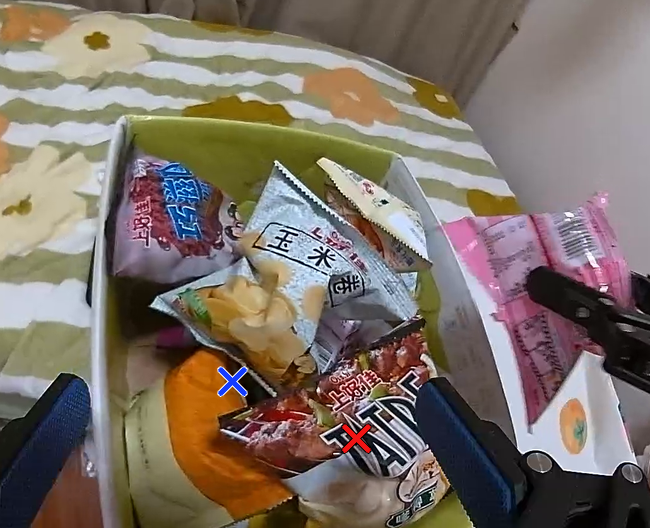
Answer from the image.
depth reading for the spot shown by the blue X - 19.4 cm
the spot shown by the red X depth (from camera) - 14.2 cm
